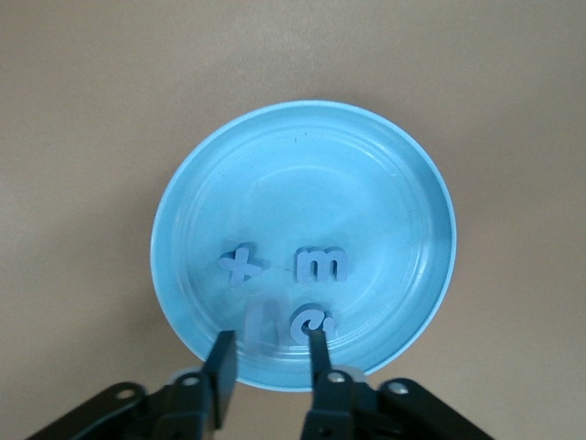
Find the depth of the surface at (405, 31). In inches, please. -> 8.7 inches
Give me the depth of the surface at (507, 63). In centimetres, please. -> 23.3 centimetres
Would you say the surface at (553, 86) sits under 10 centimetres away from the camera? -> no
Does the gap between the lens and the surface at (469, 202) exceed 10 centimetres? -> yes
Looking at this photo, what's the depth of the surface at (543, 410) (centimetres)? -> 31.4 centimetres
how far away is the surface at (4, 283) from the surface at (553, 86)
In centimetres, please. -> 39.3 centimetres
